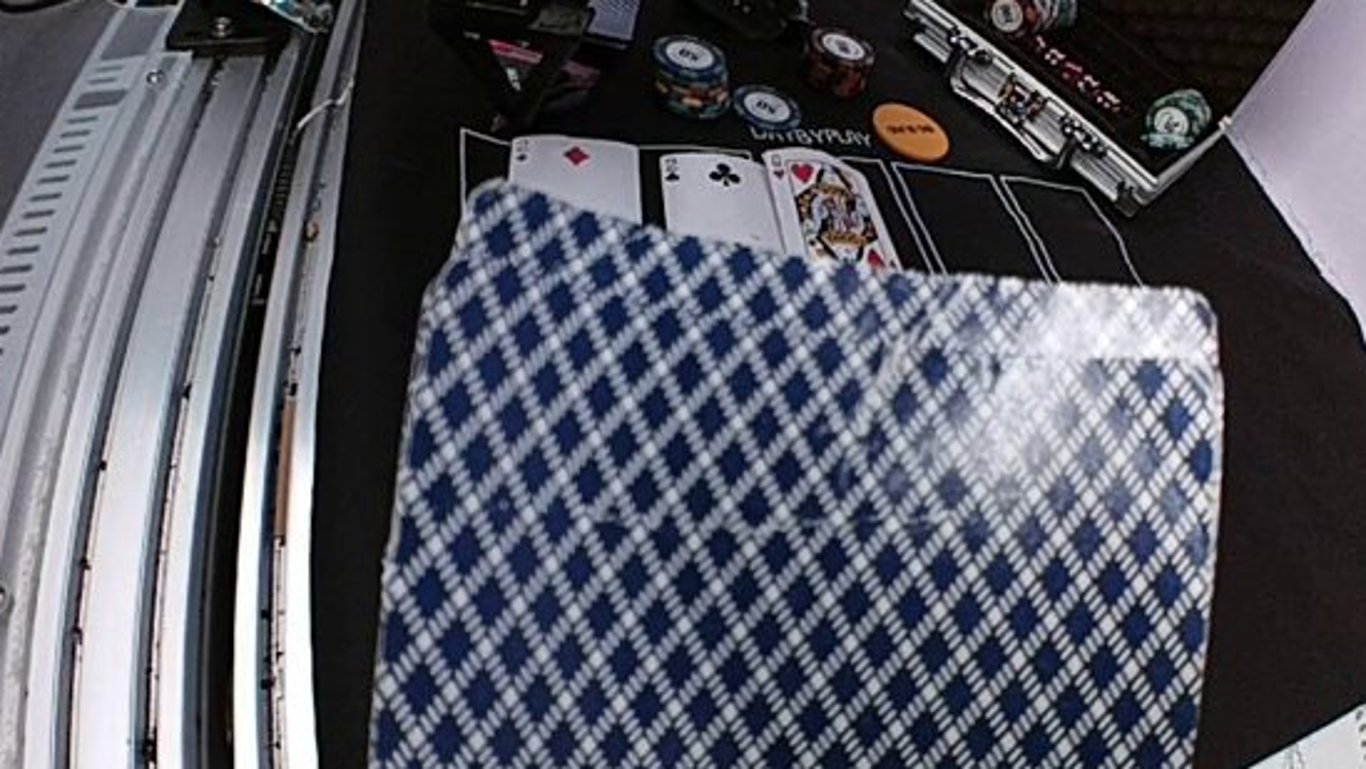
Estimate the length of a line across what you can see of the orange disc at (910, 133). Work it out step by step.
True size ≈ 4.8 cm
Edge pixels: (873, 115), (947, 151)
Size in pixels = √((947 - 873)² + (151 - 115)²) = 82 px
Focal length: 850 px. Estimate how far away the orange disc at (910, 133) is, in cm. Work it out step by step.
Distance = focal length × true size / size in pixels = 850 × 4.8 / 82 = 49.8 cm
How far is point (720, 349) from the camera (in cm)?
6.1
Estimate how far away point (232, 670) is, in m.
0.238
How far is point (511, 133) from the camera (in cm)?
37.0
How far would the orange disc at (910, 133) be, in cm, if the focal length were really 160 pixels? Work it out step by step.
Distance = focal length × true size / size in pixels = 160 × 4.8 / 82 = 9.4 cm
